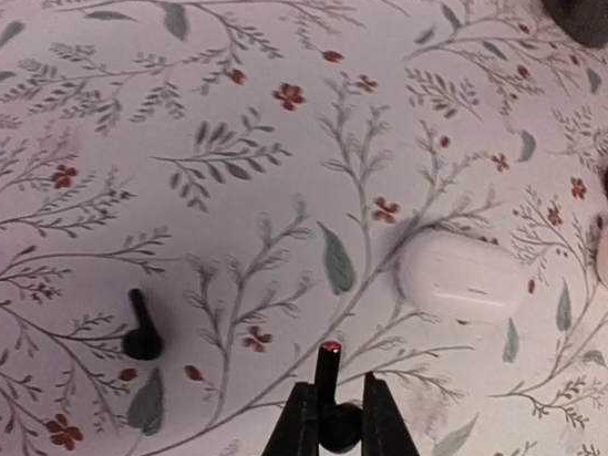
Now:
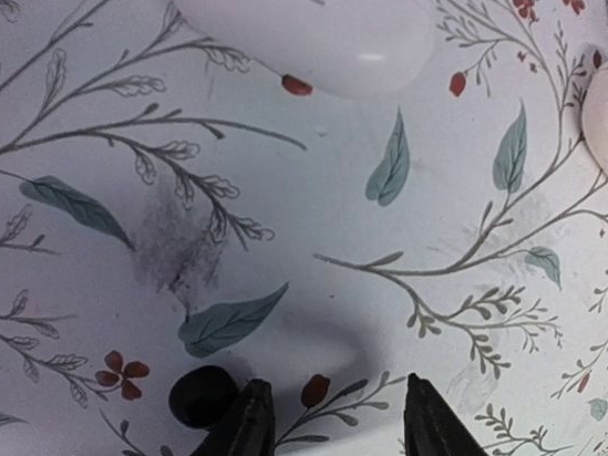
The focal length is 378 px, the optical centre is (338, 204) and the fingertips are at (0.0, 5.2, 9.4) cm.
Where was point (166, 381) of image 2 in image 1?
out of view
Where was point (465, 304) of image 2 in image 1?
[557, 395]
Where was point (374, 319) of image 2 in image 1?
[516, 417]
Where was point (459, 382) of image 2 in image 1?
[564, 436]
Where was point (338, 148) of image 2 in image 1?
[487, 344]
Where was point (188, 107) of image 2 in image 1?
[419, 347]
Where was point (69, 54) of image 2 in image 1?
[345, 333]
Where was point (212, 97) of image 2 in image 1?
[428, 339]
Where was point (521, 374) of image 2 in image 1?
[596, 422]
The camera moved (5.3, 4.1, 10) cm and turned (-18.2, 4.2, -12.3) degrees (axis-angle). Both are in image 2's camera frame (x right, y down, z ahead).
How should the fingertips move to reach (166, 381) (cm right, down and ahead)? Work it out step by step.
In image 1: out of view, so can't triangulate
Depth ≈ 8.7 cm
Right of the camera ≈ -4.6 cm
Down from the camera ≈ 4.7 cm
Offset = (right, down, depth) − fingertips = (-4.6, 4.7, 8.7) − (0.0, 5.2, 9.4) = (-4.6, -0.5, -0.7) cm
Between the fingers? maybe
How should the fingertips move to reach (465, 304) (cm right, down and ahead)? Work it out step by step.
In image 1: (557, 395)
Lens distortion: too large to triangulate
Depth ≈ 11.3 cm
Right of the camera ≈ 4.0 cm
Down from the camera ≈ 3.2 cm
Offset = (right, down, depth) − fingertips = (4.0, 3.2, 11.3) − (0.0, 5.2, 9.4) = (4.0, -2.0, 1.9) cm
Between the fingers? no
